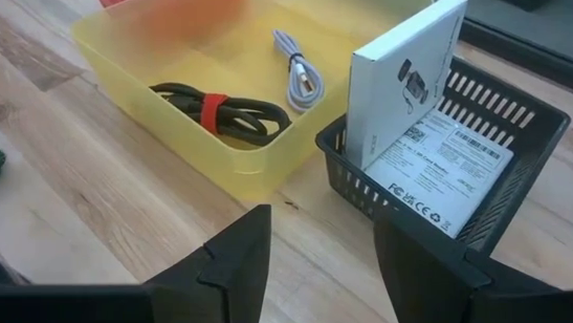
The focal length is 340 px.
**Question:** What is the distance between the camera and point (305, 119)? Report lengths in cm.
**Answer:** Roughly 20.6 cm from the viewpoint.

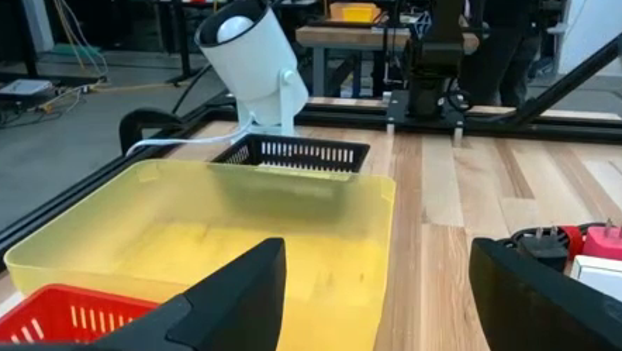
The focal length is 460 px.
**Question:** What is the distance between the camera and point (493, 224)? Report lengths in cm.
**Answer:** Roughly 46.8 cm from the viewpoint.

